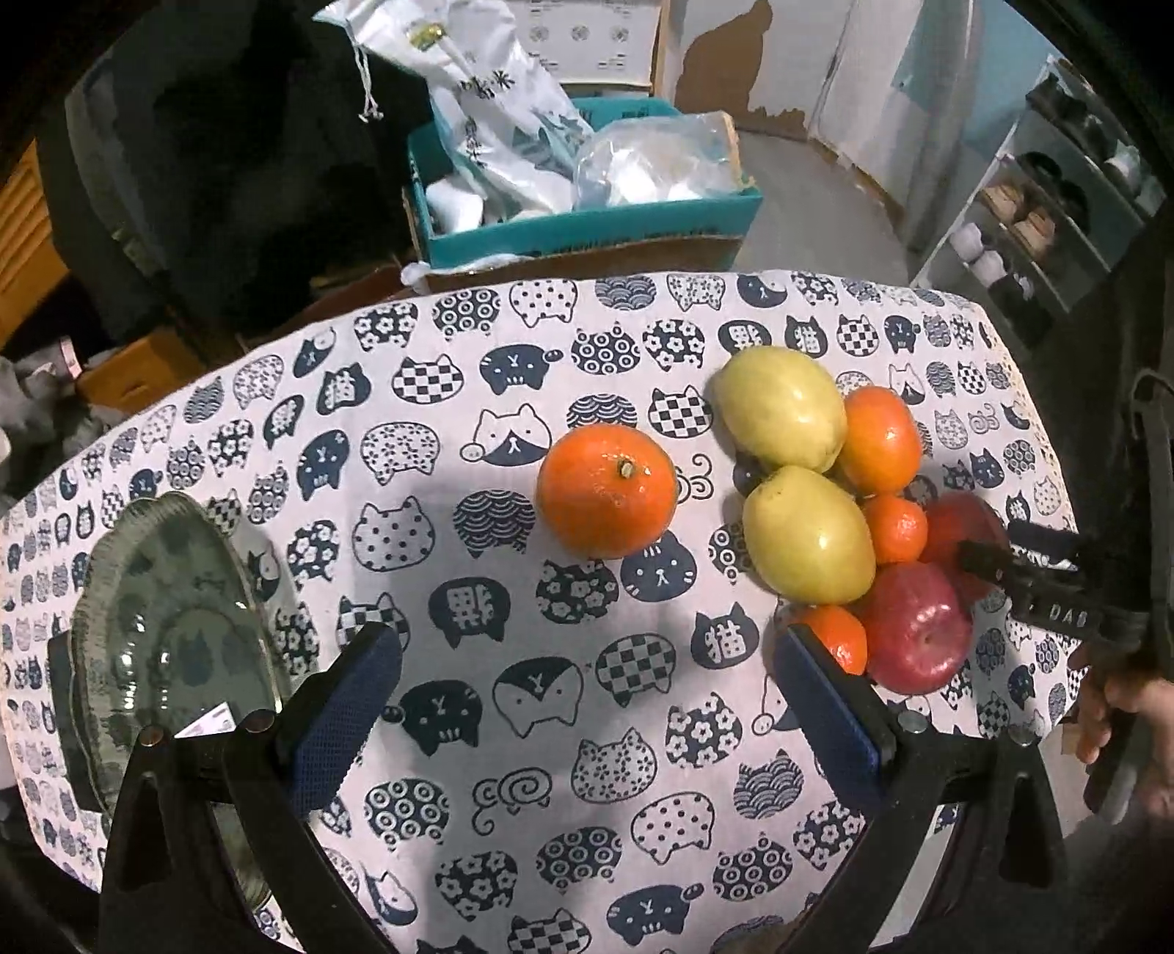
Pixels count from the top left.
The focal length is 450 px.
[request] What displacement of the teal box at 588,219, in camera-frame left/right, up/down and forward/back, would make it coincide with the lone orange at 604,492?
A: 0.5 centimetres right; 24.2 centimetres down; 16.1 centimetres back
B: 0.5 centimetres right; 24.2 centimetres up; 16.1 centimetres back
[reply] A
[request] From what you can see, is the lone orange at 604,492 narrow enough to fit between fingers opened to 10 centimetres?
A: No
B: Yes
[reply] B
